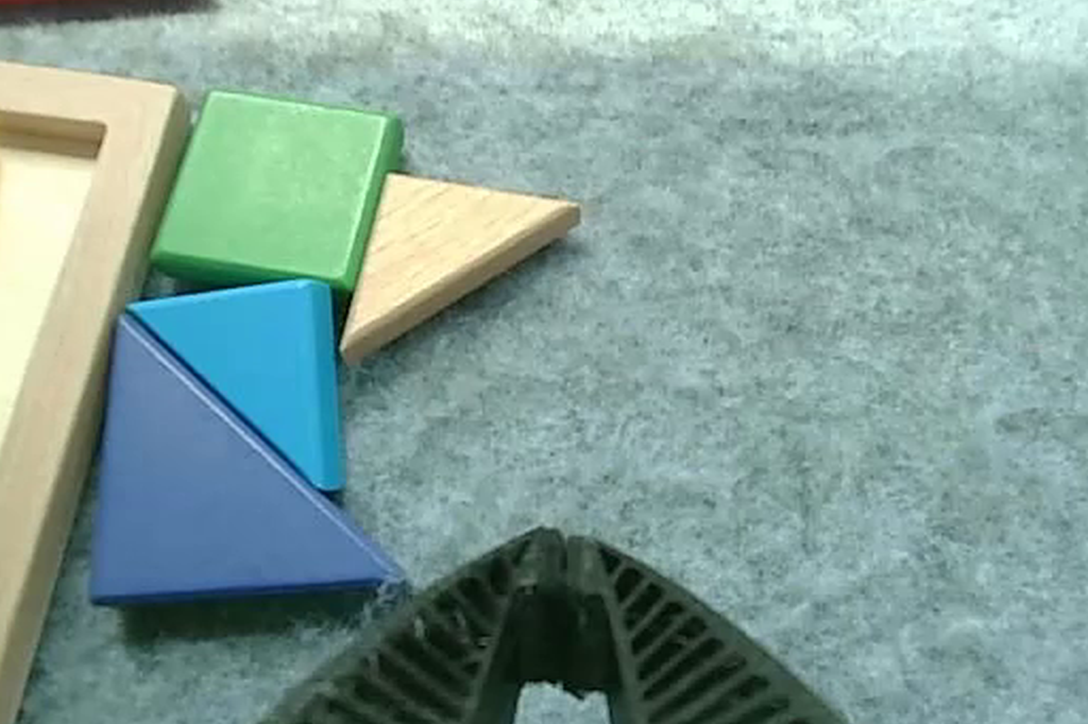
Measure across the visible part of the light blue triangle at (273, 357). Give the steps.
Physical span ≈ 2.4 cm
Edges: (228, 405), (331, 297)
Span in pixels = √((331 - 228)² + (405 - 297)²) = 149 px
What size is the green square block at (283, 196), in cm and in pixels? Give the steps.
Physical span ≈ 3.5 cm
Edges: (177, 181), (374, 210)
Span in pixels = √((374 - 177)² + (210 - 181)²) = 199 px
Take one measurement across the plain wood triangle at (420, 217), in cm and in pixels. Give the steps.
Physical span ≈ 2.5 cm
Edges: (394, 174), (466, 292)
Span in pixels = √((466 - 394)² + (292 - 174)²) = 138 px
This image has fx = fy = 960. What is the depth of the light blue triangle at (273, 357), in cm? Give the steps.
Distance = focal length × physical span / span in pixels = 960 × 2.4 / 149 = 15.5 cm
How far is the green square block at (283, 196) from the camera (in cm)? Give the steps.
Distance = focal length × physical span / span in pixels = 960 × 3.5 / 199 = 16.9 cm
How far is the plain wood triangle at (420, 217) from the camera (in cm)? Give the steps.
Distance = focal length × physical span / span in pixels = 960 × 2.5 / 138 = 17.4 cm
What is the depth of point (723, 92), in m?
0.189
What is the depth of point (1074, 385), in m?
0.175
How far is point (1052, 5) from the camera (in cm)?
20.1
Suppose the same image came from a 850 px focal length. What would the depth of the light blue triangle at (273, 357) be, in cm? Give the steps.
Distance = focal length × physical span / span in pixels = 850 × 2.4 / 149 = 13.7 cm
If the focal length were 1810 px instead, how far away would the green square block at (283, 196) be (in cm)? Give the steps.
Distance = focal length × physical span / span in pixels = 1810 × 3.5 / 199 = 31.8 cm
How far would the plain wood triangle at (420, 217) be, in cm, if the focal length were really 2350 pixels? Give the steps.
Distance = focal length × physical span / span in pixels = 2350 × 2.5 / 138 = 42.6 cm
